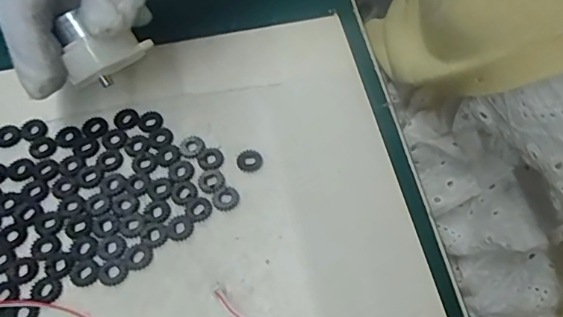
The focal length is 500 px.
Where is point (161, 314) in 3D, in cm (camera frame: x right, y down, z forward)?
(-4.4, 5.9, 19.7)

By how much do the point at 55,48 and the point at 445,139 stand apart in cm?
21.7

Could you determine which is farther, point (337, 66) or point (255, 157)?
point (337, 66)

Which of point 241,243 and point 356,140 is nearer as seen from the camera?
point 241,243

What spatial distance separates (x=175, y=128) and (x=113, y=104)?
0.033 meters

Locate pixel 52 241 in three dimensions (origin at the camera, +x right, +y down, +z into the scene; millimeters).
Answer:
(-89, 33, 215)

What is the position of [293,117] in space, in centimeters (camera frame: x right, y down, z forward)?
(0.6, -1.9, 23.6)

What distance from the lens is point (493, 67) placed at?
20.9 cm

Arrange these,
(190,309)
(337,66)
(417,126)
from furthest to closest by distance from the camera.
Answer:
(417,126), (337,66), (190,309)

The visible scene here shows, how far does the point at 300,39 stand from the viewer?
26.4 cm

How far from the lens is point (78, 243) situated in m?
0.213

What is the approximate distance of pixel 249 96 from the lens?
24.6 centimetres

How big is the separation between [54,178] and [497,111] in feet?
0.649

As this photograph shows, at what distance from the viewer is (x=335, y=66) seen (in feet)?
0.820

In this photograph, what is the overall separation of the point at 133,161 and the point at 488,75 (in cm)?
16.1

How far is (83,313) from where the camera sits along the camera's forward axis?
19.9 cm

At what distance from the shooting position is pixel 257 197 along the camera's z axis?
0.706ft

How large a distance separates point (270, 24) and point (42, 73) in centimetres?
10.9

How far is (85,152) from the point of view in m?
0.235

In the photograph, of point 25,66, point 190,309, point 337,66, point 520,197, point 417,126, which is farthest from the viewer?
point 417,126

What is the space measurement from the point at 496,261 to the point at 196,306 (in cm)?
21.4

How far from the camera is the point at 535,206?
28.4 cm

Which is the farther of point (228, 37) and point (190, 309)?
point (228, 37)
